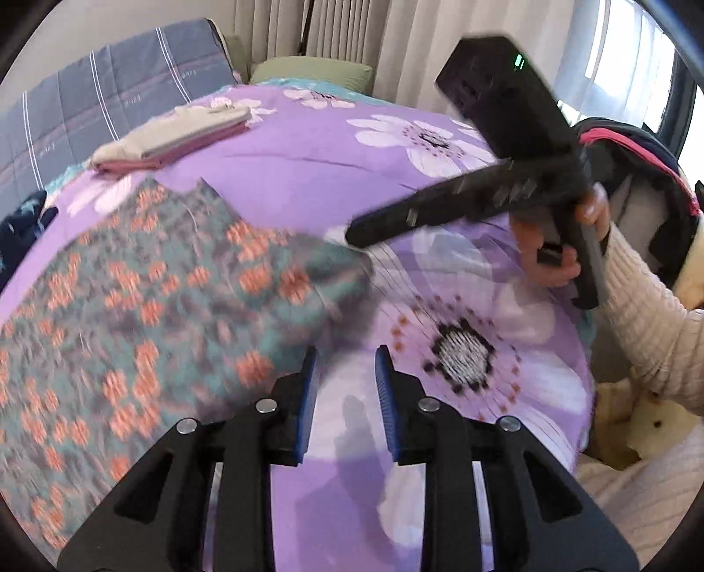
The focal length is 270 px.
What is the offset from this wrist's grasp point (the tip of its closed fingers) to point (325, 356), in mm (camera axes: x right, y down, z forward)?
(-14, 8, 30)

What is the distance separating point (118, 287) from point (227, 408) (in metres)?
0.14

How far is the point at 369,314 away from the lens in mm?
179

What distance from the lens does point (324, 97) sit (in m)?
0.65

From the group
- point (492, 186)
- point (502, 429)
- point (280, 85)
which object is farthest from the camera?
point (280, 85)

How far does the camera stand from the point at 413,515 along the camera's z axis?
0.331ft

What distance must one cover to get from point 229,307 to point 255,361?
0.138ft

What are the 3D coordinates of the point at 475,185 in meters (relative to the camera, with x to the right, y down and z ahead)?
(0.054, -0.044, 0.102)

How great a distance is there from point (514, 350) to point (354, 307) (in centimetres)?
12.4

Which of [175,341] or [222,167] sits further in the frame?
[222,167]

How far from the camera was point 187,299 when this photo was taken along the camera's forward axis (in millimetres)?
160

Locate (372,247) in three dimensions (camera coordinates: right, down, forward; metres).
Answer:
(0.013, -0.022, 0.153)

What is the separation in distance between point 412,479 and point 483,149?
0.52 m

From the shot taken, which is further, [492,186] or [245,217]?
[245,217]

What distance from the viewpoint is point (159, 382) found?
124mm

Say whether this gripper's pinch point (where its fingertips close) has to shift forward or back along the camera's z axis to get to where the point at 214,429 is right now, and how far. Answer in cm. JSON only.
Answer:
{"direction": "back", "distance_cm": 6.2}

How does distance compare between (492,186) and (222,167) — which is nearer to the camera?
(492,186)

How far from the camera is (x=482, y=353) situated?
0.17 metres

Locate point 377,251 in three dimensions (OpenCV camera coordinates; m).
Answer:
(0.022, -0.027, 0.210)

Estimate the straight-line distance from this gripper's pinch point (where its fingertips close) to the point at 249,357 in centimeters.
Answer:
5.4

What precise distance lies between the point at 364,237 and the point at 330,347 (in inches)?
2.73

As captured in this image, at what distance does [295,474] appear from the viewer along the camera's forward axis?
4.48 inches

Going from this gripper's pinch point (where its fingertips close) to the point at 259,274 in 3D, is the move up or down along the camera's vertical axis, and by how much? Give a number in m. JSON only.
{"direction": "up", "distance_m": 0.042}

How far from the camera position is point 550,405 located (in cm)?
14.2

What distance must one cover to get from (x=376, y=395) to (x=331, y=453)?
0.04 m

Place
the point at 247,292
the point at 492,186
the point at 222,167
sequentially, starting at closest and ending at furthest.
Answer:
the point at 492,186, the point at 247,292, the point at 222,167

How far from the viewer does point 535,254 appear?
0.475 feet
